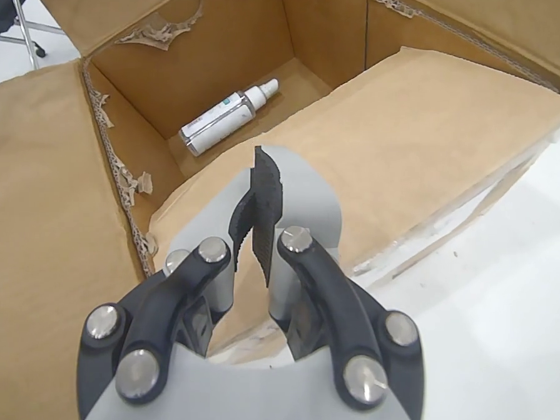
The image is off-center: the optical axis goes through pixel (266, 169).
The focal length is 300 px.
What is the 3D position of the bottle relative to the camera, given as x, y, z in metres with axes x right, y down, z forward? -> (-0.027, -0.081, 0.387)
